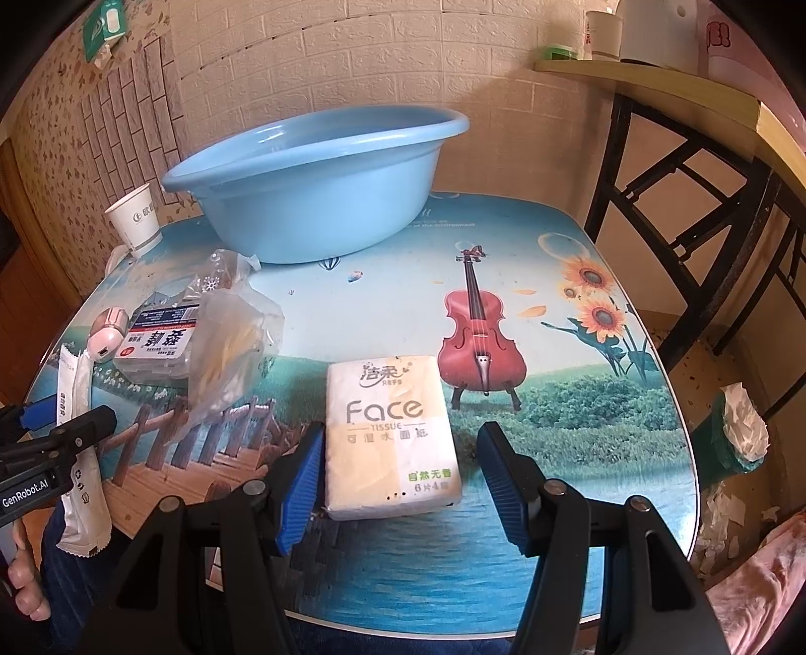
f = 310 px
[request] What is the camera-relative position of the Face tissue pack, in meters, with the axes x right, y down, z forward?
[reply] (-0.005, 0.038, 0.103)
